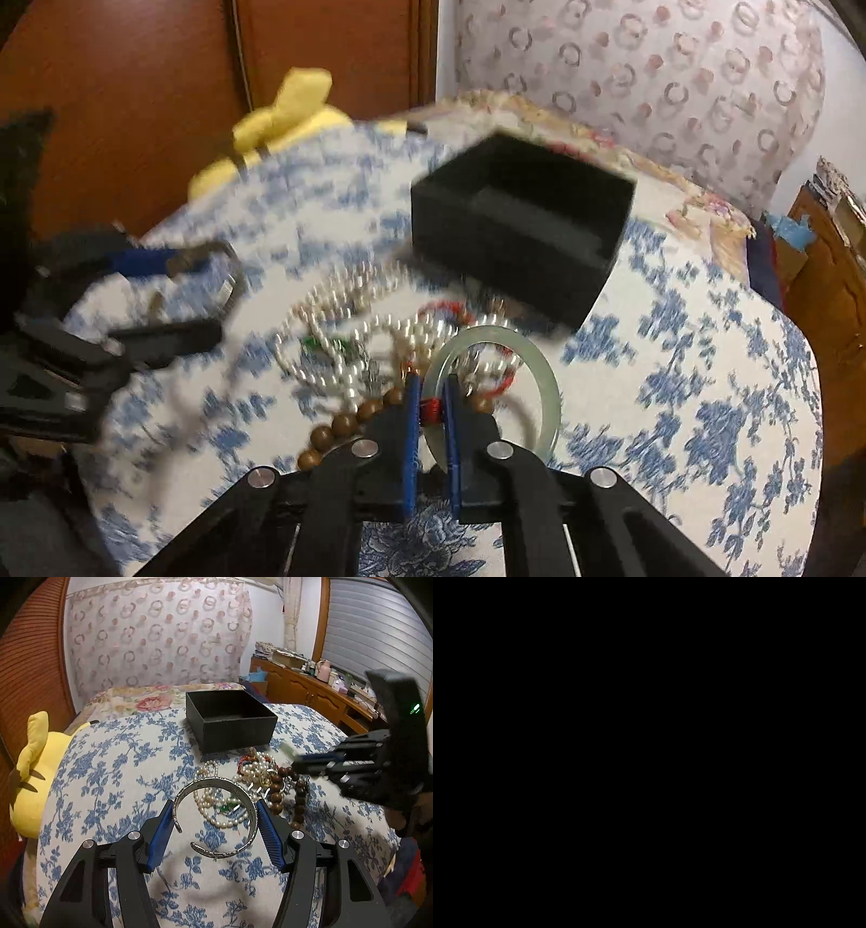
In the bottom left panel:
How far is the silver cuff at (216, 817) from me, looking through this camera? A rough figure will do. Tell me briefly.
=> Around 180 mm.
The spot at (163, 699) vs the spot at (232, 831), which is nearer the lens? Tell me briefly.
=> The spot at (232, 831), it seems.
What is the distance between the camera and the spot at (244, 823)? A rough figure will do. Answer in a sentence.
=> It's 176 mm away.
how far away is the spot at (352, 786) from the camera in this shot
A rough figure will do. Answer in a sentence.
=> The camera is 101 mm from the spot at (352, 786).
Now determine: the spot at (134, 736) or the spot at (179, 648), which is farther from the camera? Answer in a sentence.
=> The more distant is the spot at (179, 648).
